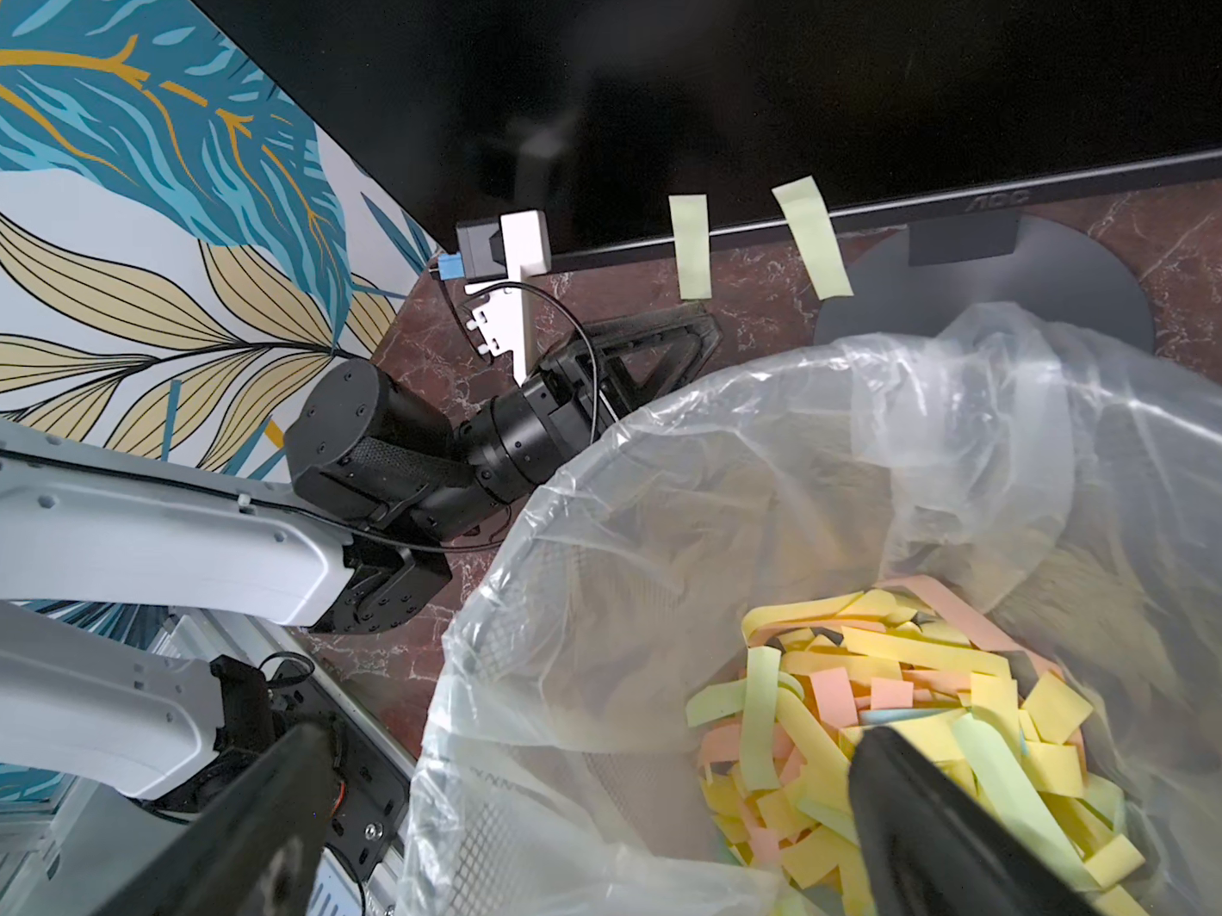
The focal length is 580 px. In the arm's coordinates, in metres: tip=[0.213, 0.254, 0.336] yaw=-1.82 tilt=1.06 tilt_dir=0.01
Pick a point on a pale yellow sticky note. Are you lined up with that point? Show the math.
Pale yellow sticky note: at (759, 657)
Spot straight below the gripper: (805, 786)
Offset right in the picture ≈ -0.010 m
Offset up in the picture ≈ 0.056 m
Picture right, in the arm's axes = (cos(yaw), sin(yaw)) = (cos(-1.82), sin(-1.82)) = (-0.247, -0.969)
Picture up, in the arm's axes = (-sin(yaw), cos(yaw)) = (0.969, -0.247)
Move = offset right × picture right + offset up × picture up = -0.010 × (-0.247, -0.969) + 0.056 × (0.969, -0.247) = (0.057, -0.004) m
Goal = tip + move = (0.213, 0.254) + (0.057, -0.004) = (0.270, 0.250) m
Length of the move = √(0.057² + (-0.004)²) = 0.057 m
Lined up (within 0.02 m)? 0.057 ≥ 0.02, so no
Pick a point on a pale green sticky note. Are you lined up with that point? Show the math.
Pale green sticky note: at (800, 194)
Spot straight below the gripper: (805, 786)
Offset right in the picture ≈ 0.058 m
Offset up in the picture ≈ 0.231 m
Picture right, in the arm's axes = (cos(yaw), sin(yaw)) = (cos(-1.82), sin(-1.82)) = (-0.247, -0.969)
Picture up, in the arm's axes = (-sin(yaw), cos(yaw)) = (0.969, -0.247)
Move = offset right × picture right + offset up × picture up = 0.058 × (-0.247, -0.969) + 0.231 × (0.969, -0.247) = (0.210, -0.113) m
Goal = tip + move = (0.213, 0.254) + (0.210, -0.113) = (0.423, 0.141) m
Length of the move = √(0.210² + (-0.113)²) = 0.238 m
Lined up (within 0.02 m)? 0.238 ≥ 0.02, so no
